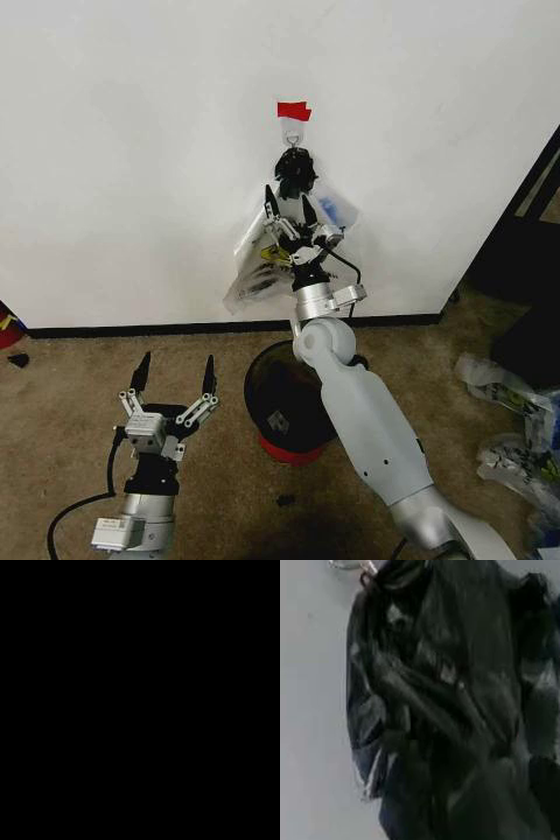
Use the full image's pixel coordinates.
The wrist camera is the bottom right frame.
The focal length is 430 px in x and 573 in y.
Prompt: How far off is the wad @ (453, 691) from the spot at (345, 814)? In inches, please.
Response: 3.1 inches

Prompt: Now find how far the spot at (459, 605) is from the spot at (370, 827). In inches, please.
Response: 3.4 inches

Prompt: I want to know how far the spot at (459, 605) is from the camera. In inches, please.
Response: 5.8 inches

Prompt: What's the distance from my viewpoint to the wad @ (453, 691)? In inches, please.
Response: 5.8 inches

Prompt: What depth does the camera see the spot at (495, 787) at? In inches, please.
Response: 5.9 inches

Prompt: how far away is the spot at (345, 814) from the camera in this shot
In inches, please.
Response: 7.7 inches

